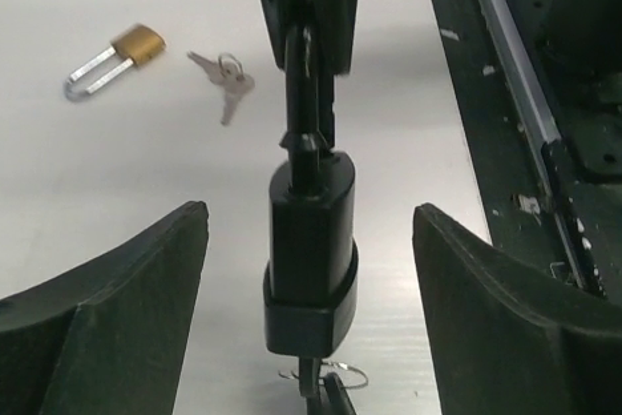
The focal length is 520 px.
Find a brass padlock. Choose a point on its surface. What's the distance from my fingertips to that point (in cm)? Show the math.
Where the fingertips would meet: at (307, 213), depth ≈ 14.9 cm
Brass padlock: at (138, 44), depth ≈ 35.9 cm
Ahead = object depth − fingertip depth = 35.9 − 14.9 = 21.0 cm
Right of the fingertips ≈ -12.3 cm
Down from the fingertips ≈ -9.1 cm
Distance = √(ahead² + right² + down²) = √(21.0² + (-12.3)² + (-9.1)²) = 26.0 cm
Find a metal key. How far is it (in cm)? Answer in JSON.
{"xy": [225, 73], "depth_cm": 34.7}
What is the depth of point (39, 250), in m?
0.270
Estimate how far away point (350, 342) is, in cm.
23.1
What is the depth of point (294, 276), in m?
0.143
